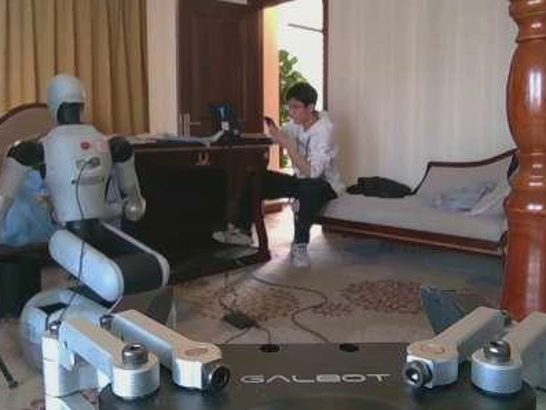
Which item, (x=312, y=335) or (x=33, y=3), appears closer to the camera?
(x=312, y=335)

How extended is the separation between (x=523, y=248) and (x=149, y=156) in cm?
243.2

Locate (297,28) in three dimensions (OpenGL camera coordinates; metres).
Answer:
(0.236, 1.685, -5.085)

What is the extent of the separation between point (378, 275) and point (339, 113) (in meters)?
1.664

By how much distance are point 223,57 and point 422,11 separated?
181.7cm

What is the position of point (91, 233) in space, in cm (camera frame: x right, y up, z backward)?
(-73.9, -11.4, -221.3)

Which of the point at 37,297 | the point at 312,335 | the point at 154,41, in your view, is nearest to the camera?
the point at 37,297

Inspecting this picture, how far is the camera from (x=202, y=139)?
3.231m

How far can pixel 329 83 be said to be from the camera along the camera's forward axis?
4.508m

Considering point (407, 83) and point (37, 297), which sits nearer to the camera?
point (37, 297)

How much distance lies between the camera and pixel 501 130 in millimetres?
3620

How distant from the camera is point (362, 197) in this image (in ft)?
12.152

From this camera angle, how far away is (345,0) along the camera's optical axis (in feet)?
14.153

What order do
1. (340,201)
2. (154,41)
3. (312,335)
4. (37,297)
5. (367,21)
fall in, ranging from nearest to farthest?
(37,297) < (312,335) < (340,201) < (367,21) < (154,41)

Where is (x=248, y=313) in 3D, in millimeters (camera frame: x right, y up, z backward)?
(-120, -521, -2666)

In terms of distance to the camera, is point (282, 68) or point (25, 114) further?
point (282, 68)

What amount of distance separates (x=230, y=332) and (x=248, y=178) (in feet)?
4.414

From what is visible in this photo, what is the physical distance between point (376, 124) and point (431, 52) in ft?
2.244

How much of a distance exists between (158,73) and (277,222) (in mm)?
1696

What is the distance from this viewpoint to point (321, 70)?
4.808 m

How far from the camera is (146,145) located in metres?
2.858

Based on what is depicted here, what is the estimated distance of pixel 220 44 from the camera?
4807 millimetres

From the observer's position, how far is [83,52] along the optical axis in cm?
472.5
